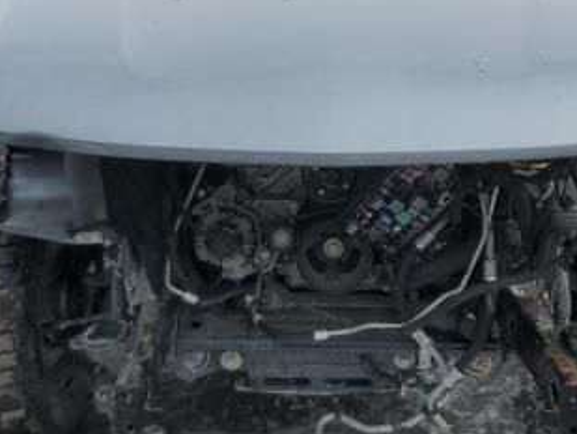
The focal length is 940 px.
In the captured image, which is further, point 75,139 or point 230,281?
point 230,281

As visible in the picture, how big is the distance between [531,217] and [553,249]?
95 mm

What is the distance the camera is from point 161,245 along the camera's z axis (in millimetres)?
2208

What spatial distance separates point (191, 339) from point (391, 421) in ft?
2.78

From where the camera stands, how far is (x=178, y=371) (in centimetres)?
228

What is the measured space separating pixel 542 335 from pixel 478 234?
10.5 inches

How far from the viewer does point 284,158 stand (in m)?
1.72

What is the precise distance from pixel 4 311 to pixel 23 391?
0.74 ft

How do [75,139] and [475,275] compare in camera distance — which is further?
[475,275]

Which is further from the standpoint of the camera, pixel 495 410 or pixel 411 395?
pixel 495 410

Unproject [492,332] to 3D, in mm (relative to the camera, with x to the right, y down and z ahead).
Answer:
(503, 282, 2332)

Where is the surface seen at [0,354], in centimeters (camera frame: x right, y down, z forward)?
(-71, 34, 238)

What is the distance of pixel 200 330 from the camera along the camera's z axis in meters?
2.24

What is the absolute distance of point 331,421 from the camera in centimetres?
279

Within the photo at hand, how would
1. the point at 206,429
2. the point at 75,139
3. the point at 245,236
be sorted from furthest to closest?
1. the point at 206,429
2. the point at 245,236
3. the point at 75,139

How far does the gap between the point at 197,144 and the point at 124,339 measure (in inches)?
28.3

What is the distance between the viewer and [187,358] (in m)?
2.25

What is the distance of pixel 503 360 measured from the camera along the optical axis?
2.26m

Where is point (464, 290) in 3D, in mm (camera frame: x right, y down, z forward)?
(393, 164, 2109)

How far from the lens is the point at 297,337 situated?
2196mm

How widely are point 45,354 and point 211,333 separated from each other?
1.79 feet

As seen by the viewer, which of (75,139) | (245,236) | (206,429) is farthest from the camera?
(206,429)

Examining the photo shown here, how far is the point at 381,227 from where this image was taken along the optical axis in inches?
85.1
